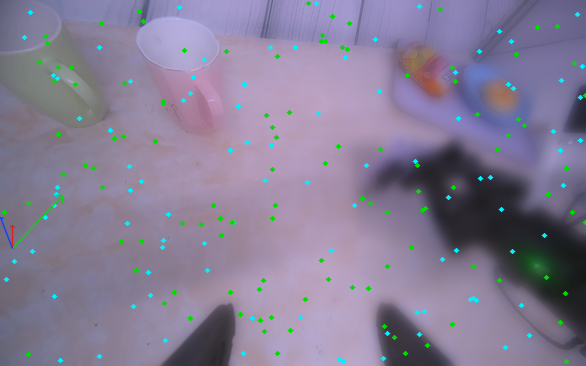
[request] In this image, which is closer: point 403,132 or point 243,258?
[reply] point 243,258
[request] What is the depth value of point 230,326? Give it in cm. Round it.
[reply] 9
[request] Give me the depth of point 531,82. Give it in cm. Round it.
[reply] 54
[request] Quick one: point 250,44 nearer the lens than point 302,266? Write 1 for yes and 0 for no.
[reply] 0
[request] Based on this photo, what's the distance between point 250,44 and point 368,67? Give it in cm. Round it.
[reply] 27
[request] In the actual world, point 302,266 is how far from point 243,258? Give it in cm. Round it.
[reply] 8
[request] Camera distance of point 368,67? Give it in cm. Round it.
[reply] 48
